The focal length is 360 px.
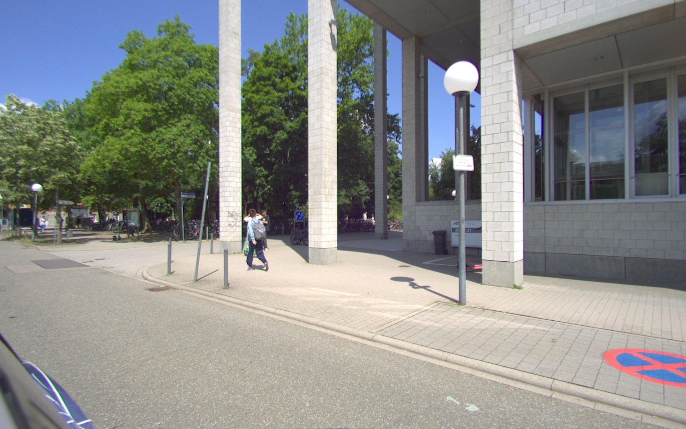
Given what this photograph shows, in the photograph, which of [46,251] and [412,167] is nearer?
[412,167]

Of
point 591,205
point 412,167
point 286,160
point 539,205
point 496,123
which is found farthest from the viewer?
point 286,160

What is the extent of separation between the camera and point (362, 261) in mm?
11381

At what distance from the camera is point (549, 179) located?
9.81 meters

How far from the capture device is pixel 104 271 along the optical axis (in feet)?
35.9

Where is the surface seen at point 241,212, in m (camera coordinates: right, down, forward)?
(-4.01, -0.05, 14.83)

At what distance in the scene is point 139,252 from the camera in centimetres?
1662

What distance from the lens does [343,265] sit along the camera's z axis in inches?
407

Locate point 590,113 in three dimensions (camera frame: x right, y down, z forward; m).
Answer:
(6.32, -2.42, 8.91)

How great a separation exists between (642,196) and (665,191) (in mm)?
570

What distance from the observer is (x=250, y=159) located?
1009 inches

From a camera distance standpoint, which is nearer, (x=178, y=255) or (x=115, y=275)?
(x=115, y=275)

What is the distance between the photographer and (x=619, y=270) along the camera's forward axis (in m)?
8.10

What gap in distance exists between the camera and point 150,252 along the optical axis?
16.6 metres

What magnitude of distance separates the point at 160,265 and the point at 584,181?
40.9 feet

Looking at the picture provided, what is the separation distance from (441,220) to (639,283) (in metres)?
7.30

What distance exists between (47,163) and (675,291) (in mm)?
30406

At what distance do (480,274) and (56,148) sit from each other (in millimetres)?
23693

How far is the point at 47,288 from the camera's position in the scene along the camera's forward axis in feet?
26.1

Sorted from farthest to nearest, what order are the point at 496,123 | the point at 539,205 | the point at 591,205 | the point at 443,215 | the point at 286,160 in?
the point at 286,160
the point at 443,215
the point at 539,205
the point at 591,205
the point at 496,123

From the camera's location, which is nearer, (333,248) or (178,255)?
(333,248)

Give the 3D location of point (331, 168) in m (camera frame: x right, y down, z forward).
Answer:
(-0.21, -1.33, 11.01)

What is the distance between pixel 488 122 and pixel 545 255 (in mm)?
3932
